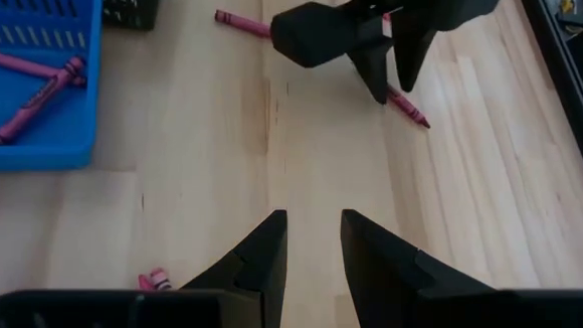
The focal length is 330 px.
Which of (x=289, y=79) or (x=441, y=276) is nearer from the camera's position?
(x=441, y=276)

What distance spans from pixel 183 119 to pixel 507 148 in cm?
32.9

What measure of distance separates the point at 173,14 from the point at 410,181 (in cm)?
25.0

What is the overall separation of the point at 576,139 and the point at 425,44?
27.5cm

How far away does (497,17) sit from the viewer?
17.09 inches

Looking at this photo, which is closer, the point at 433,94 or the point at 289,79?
the point at 289,79

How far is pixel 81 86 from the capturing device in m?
0.226

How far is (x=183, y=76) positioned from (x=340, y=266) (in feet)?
0.620

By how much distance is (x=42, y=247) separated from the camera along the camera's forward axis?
18.6 cm

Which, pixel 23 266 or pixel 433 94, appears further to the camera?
pixel 433 94

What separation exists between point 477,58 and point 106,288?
435 millimetres

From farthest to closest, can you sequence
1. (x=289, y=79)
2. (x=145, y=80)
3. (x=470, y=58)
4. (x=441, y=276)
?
(x=470, y=58) → (x=289, y=79) → (x=145, y=80) → (x=441, y=276)

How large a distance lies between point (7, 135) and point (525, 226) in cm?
42.7

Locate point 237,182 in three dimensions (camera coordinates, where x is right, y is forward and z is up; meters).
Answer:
(-0.040, 0.239, -0.014)

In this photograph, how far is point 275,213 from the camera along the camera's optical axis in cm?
10.2

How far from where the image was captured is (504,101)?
1.234 feet

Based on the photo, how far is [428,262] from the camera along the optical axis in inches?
2.73

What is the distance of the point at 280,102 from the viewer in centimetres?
27.6

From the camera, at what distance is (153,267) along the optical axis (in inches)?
7.95

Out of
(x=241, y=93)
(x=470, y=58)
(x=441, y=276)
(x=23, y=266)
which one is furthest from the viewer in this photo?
(x=470, y=58)

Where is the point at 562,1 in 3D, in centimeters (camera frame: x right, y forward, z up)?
(182.2, 220.1, 109.2)

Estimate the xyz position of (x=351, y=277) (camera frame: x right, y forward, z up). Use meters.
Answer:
(0.017, 0.093, -0.032)

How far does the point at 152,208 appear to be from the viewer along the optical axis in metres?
0.214
